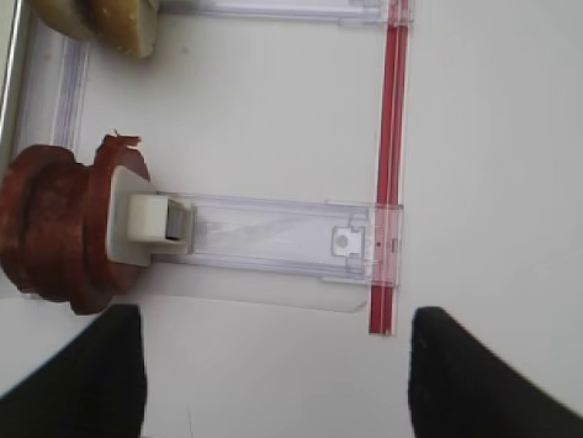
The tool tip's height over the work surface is 16.5 centimetres.
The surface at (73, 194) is 5.3 centimetres above the work surface.
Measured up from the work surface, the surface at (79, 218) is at 5.8 centimetres.
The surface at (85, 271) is 5.2 centimetres above the work surface.
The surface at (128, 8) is 6.5 centimetres above the work surface.
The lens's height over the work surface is 28.8 centimetres.
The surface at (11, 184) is 5.9 centimetres above the work surface.
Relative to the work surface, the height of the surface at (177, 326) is 0.0 centimetres.
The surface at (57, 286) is 4.5 centimetres above the work surface.
